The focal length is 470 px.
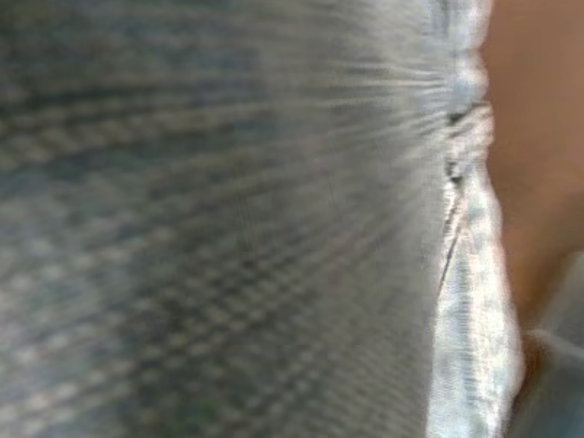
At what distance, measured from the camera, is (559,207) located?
10.27 inches

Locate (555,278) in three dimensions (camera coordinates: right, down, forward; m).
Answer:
(0.155, 0.035, 0.265)

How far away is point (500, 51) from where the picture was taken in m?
0.231

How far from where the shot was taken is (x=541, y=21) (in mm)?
241

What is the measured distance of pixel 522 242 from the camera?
251 millimetres

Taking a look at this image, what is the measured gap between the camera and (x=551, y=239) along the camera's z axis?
0.260m

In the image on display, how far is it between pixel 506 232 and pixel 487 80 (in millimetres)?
79

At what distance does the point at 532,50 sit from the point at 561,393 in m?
0.185

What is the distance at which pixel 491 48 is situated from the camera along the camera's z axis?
0.229 m

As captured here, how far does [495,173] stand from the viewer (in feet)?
0.780

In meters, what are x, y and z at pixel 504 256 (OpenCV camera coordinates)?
(0.115, 0.020, 0.246)

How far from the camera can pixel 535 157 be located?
24.9 cm

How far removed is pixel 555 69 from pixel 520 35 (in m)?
0.031

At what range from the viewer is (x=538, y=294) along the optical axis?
261 mm

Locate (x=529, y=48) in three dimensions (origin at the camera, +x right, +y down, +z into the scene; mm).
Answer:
(124, -89, 239)
